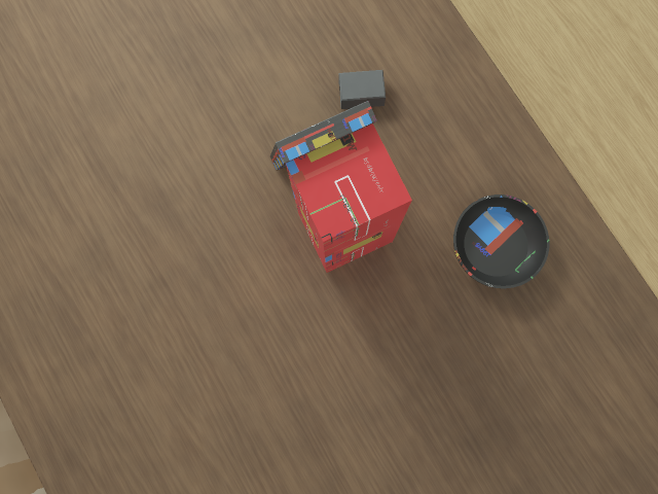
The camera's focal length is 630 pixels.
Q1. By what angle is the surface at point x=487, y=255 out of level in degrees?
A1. 0°.

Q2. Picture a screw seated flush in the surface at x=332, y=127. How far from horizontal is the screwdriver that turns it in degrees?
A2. 73°.

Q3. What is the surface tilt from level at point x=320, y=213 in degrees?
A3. 0°.

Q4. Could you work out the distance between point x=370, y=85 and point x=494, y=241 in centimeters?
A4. 20.3 centimeters.

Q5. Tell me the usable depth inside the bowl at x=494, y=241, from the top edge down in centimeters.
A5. 2.1 centimeters.

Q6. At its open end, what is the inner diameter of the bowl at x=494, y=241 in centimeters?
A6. 8.9 centimeters.

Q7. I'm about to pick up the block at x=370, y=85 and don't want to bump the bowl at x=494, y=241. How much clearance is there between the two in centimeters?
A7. 14.0 centimeters.

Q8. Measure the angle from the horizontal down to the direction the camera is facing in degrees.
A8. 80°.

